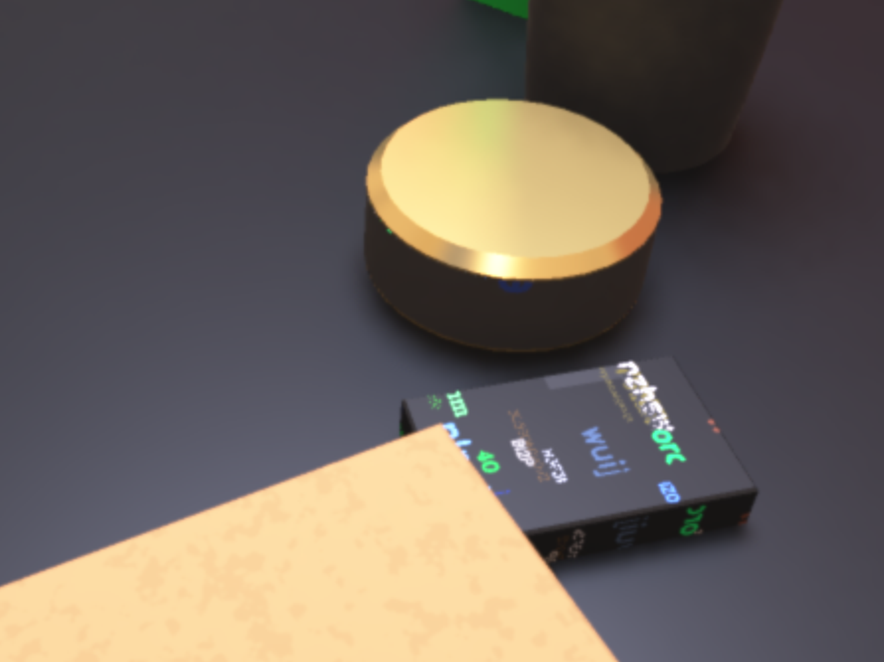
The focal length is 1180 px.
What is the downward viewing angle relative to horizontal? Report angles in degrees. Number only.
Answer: 43
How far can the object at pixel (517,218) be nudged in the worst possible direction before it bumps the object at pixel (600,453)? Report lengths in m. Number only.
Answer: 0.018
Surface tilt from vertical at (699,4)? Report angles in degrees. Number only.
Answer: 3
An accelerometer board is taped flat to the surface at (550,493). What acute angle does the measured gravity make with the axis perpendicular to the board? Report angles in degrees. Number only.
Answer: 0
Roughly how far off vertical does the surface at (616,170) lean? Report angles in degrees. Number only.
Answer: 90
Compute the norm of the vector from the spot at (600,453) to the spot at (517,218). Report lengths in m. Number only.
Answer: 0.071
